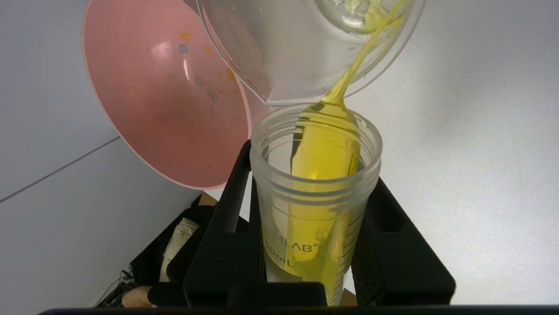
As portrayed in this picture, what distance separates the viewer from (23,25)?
8.73 inches

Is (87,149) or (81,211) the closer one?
(87,149)

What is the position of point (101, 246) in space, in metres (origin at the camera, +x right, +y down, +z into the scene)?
(-0.318, 0.166, 0.508)

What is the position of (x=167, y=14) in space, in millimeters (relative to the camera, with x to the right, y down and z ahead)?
(-81, -104, 207)

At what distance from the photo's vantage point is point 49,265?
409mm

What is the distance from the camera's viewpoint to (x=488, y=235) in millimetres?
220

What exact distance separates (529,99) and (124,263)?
74.0 cm

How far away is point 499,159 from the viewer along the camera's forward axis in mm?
188

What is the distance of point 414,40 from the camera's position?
177 millimetres

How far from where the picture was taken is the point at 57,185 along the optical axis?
0.340 meters

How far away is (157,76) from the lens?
0.248 metres

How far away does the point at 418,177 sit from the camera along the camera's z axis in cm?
22.2

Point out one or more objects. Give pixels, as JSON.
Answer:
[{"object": "beaker", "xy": [306, 48]}]

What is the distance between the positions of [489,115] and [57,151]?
40.5 cm

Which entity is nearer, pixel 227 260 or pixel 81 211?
pixel 227 260

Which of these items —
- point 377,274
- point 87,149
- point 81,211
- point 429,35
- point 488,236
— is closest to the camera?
point 377,274

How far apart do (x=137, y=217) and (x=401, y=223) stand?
596 mm

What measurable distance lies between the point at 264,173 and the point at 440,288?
0.169 feet
